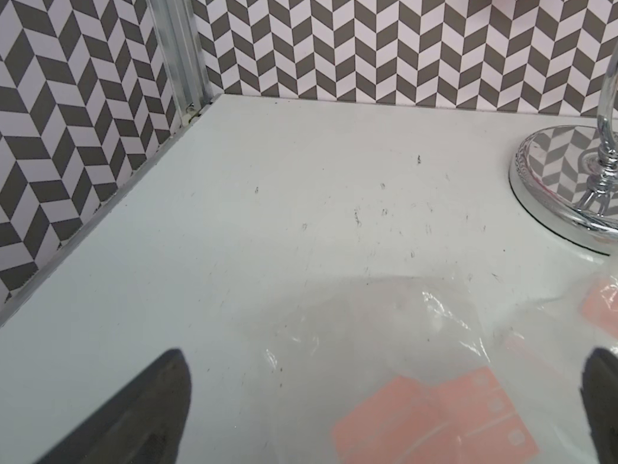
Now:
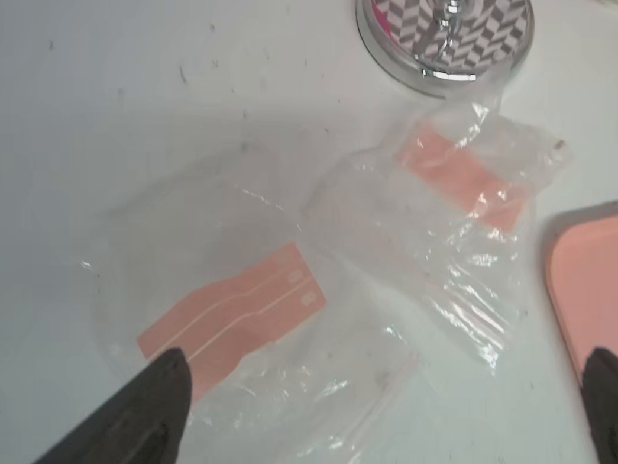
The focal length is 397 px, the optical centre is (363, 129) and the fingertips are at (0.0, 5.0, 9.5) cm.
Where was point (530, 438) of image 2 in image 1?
out of view
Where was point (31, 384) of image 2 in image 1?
out of view
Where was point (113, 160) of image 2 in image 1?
[290, 280]
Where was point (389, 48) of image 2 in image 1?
[550, 205]
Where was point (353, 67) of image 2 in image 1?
[512, 223]
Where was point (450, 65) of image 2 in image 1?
[611, 221]
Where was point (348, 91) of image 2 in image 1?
[511, 243]
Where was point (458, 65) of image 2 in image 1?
out of view
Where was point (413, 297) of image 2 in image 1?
out of view
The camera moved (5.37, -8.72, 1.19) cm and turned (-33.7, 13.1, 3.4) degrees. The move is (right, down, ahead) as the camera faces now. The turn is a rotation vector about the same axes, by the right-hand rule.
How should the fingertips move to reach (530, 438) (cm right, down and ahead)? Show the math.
In image 1: out of view, so can't triangulate
Depth by eye ≈ 22.7 cm
Right of the camera ≈ 9.5 cm
Down from the camera ≈ 16.5 cm
From the fingertips = (right, down, depth) - fingertips = (9.5, 16.5, 22.7) - (0.0, 5.0, 9.5) = (9.5, 11.5, 13.2) cm
Would the fingertips close on that exact spot? no
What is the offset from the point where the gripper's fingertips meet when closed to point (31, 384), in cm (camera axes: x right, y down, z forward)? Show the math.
In image 1: out of view, so can't triangulate
Depth by eye ≈ 21.3 cm
Right of the camera ≈ -18.0 cm
Down from the camera ≈ 12.8 cm
From the fingertips = (right, down, depth) - fingertips = (-18.0, 12.8, 21.3) - (0.0, 5.0, 9.5) = (-18.0, 7.8, 11.8) cm
Would the fingertips close on that exact spot? no
